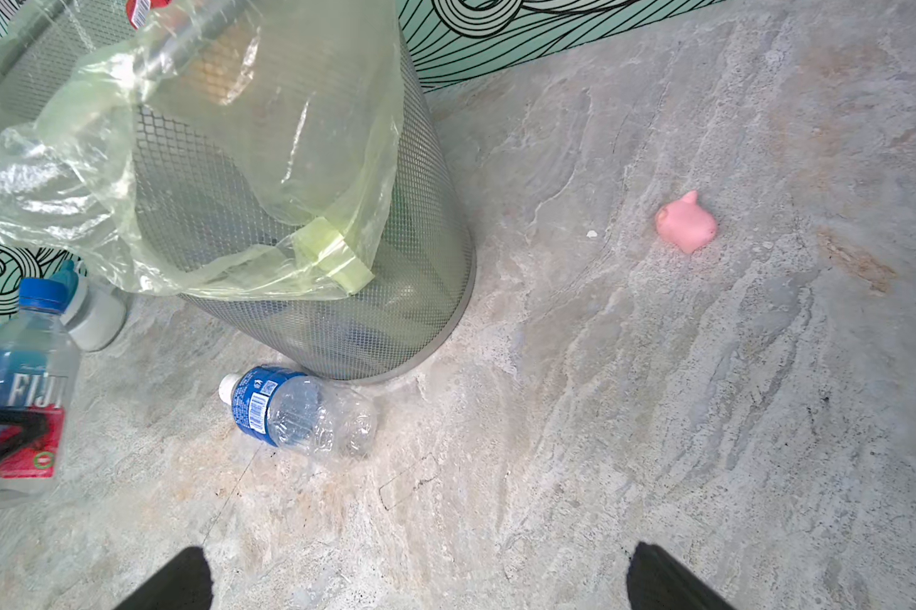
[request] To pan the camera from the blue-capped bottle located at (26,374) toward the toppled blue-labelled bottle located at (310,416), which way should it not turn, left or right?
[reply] Left.
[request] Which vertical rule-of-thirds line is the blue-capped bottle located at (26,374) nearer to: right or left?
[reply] Left.
